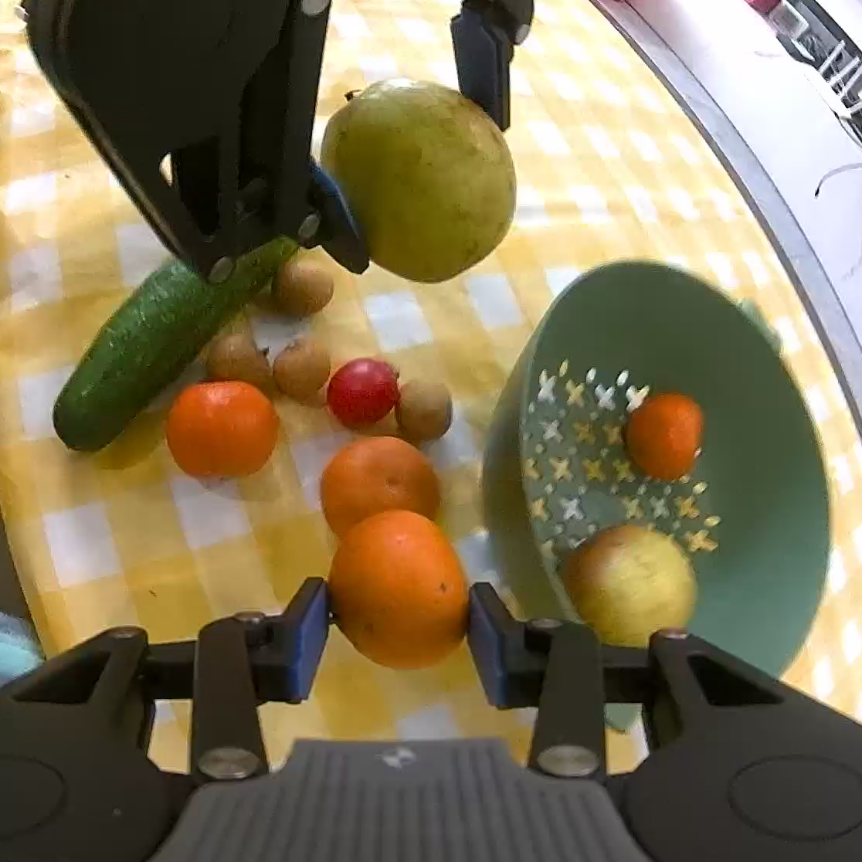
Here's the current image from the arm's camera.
Query: To reach the small red tomato at pixel column 363, row 389, which way would the cucumber at pixel column 166, row 323 need to slide across the image, right or left?
Result: right
Query: To get to the green bowl at pixel column 633, row 327, must the cucumber at pixel column 166, row 323 move right or left in the picture?
Result: right
Query: Is the small red tomato at pixel column 363, row 389 too wide to grasp if the fingers open to 20mm? Write 1 for yes and 0 for no.
Result: 1
